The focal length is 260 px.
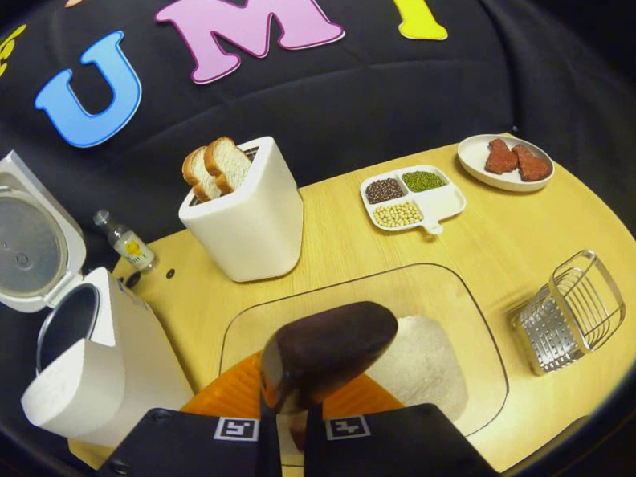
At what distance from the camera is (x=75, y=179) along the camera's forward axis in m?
0.443

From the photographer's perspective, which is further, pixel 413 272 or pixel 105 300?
pixel 413 272

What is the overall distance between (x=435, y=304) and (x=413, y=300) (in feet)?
0.093

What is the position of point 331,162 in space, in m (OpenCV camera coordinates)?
(0.036, -0.210, 0.608)

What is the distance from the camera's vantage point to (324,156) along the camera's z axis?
23.35 inches

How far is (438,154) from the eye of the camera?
0.488 meters

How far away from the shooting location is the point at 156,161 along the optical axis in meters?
0.499

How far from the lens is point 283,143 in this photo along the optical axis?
0.551 m

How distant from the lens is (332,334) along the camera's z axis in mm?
69

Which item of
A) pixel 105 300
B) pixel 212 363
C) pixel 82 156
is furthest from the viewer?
pixel 82 156

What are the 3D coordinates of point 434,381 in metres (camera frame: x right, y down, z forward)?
(0.112, 0.146, 0.185)

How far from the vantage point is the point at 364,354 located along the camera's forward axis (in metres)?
0.066

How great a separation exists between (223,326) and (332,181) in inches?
14.89

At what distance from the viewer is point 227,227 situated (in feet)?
0.976

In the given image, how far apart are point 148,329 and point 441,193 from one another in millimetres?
485

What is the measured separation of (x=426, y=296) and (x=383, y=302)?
52 millimetres

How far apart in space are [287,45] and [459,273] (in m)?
0.563

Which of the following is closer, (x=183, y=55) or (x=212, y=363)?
(x=212, y=363)

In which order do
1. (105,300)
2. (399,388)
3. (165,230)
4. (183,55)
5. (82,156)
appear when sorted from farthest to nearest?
(165,230)
(82,156)
(183,55)
(105,300)
(399,388)

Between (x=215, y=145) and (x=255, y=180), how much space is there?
81 millimetres

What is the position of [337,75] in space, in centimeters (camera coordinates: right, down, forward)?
(5.6, -40.3, 46.1)

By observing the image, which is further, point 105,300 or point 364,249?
point 364,249

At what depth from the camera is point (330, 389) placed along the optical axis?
7.4cm
